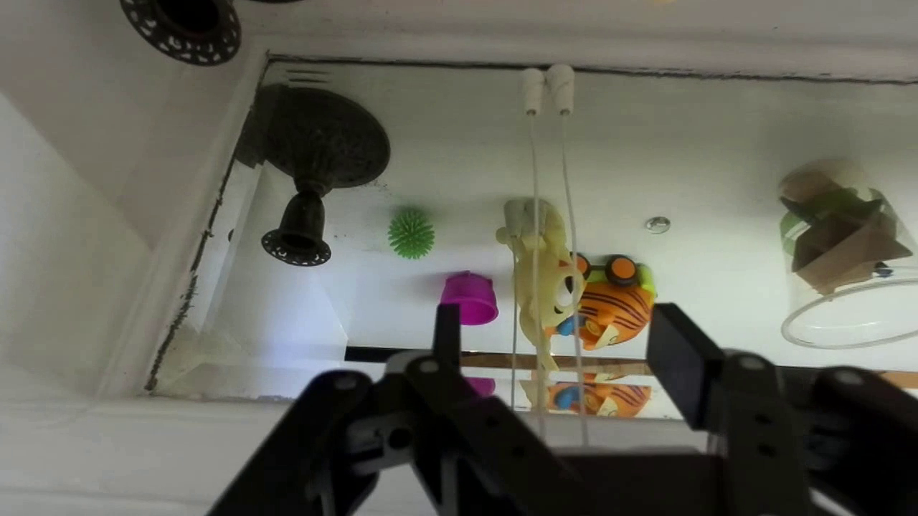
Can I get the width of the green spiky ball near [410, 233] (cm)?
~3.8 centimetres.
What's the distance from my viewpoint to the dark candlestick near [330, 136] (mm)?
~338 millimetres.
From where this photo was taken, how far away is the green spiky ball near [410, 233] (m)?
~0.415 metres.
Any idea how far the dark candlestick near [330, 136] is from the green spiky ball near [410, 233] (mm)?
~106 millimetres.
